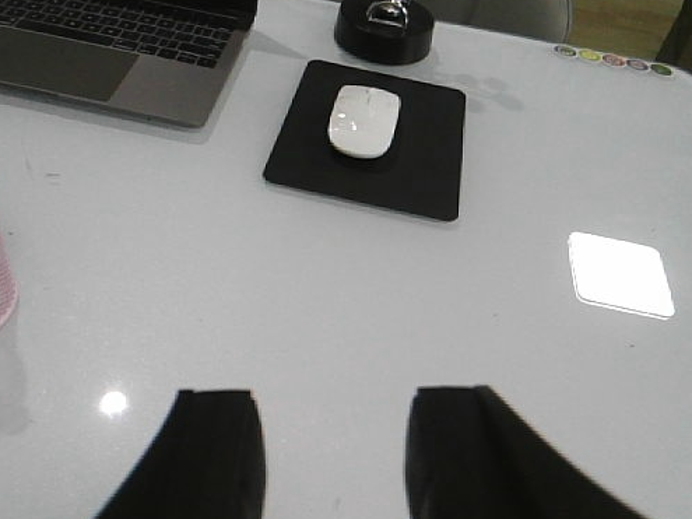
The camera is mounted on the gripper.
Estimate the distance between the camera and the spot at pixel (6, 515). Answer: Roughly 34.5 cm
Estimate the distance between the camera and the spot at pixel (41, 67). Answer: Roughly 60.4 cm
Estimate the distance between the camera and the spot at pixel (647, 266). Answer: Roughly 56.1 cm
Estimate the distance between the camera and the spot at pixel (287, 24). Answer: Roughly 75.3 cm
